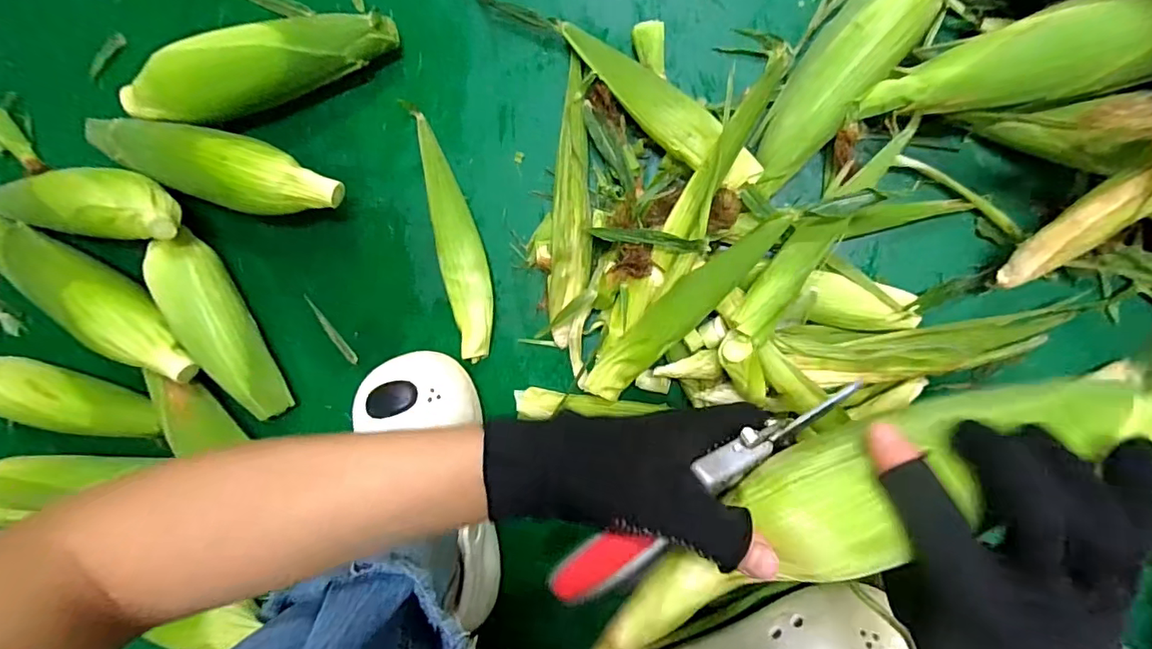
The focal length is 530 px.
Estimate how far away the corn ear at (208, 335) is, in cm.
51.7
